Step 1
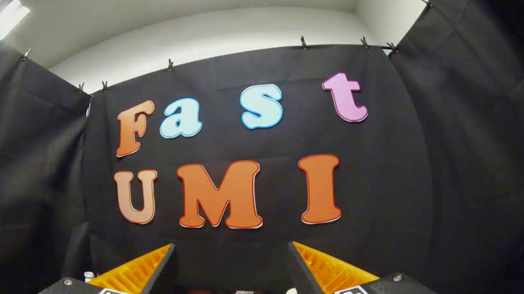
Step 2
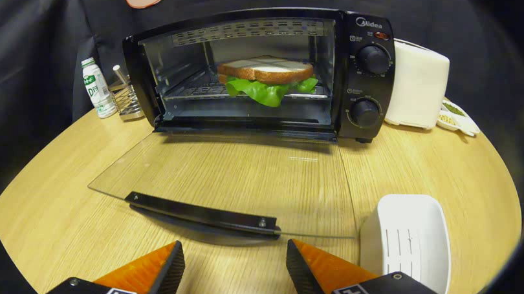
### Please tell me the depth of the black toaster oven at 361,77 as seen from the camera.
The distance between the lens and the black toaster oven at 361,77 is 188 mm.

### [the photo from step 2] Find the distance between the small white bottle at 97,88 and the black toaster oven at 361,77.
The Euclidean distance from the small white bottle at 97,88 to the black toaster oven at 361,77 measures 537 mm.

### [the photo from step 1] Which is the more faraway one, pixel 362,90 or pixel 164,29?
Comparing pixel 362,90 with pixel 164,29, the object at greater depth is pixel 164,29.

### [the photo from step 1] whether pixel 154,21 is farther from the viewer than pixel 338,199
yep

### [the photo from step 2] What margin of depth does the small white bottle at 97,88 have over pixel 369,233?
The extra depth of the small white bottle at 97,88 over pixel 369,233 is 243 mm.

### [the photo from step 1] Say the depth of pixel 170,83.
Pixel 170,83 appears at a camera distance of 1045 mm.

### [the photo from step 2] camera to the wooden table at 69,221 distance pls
Along the camera's viewing axis, the wooden table at 69,221 is 168 mm out.

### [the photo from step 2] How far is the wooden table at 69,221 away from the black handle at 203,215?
Taking depth into account, the wooden table at 69,221 and the black handle at 203,215 are 205 mm apart.

